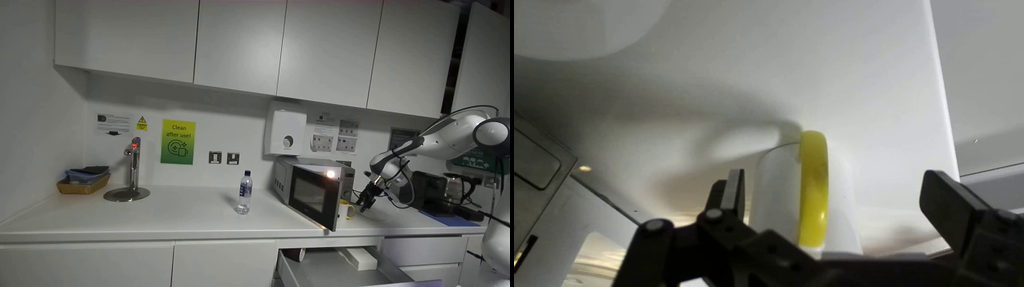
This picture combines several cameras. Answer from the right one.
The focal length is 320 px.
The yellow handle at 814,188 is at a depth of 18 centimeters.
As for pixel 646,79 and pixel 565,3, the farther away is pixel 646,79.
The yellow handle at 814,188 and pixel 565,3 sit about 17 centimeters from each other.
